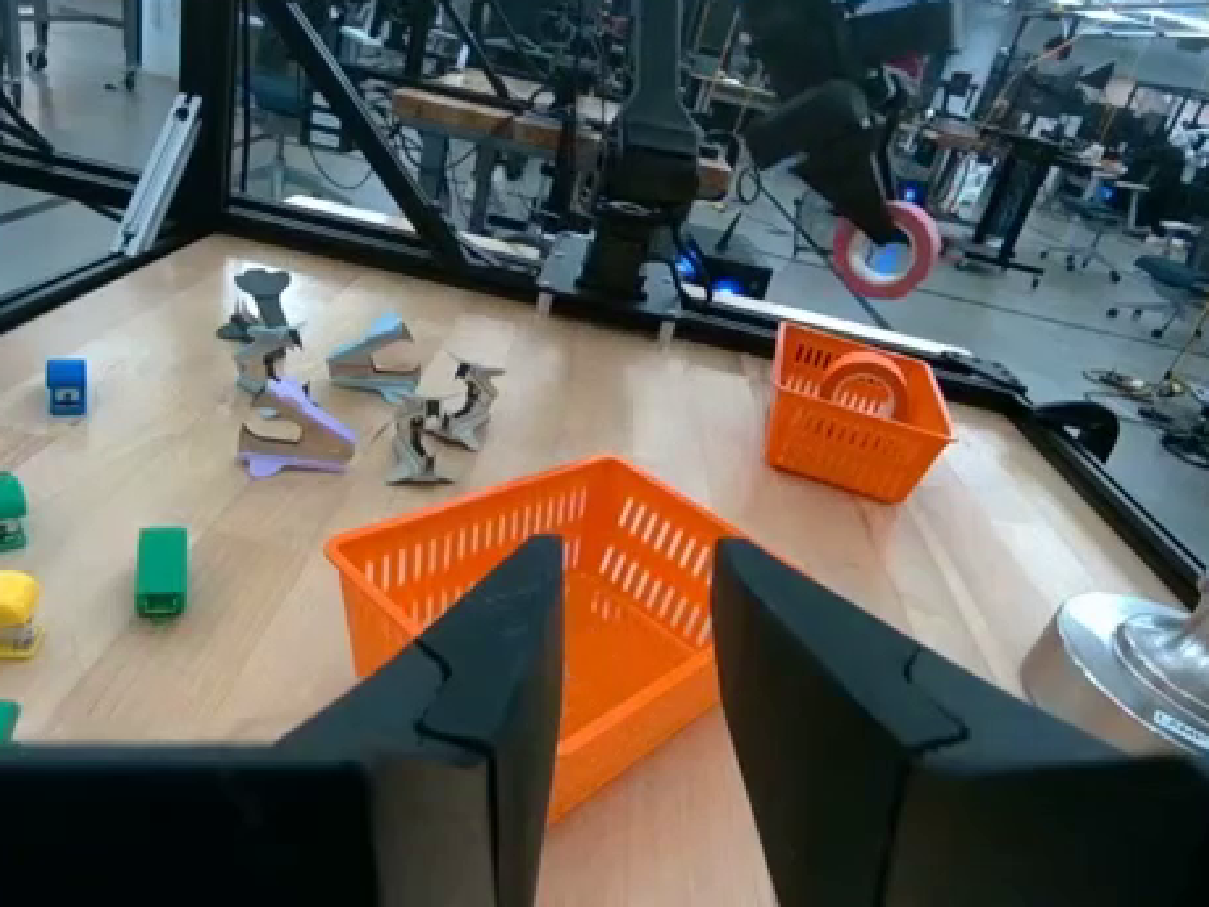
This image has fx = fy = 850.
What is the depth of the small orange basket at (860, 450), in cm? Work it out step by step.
Actual span ≈ 10.5 cm
Edge pixels: (774, 393), (946, 444)
Span in the image = √((946 - 774)² + (444 - 393)²) = 179 px
Depth = focal length · actual span / span in the image = 850 · 10.5 / 179 = 49.9 cm
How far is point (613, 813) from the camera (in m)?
0.278
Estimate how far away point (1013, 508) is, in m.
0.567
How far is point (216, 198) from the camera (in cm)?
72.0
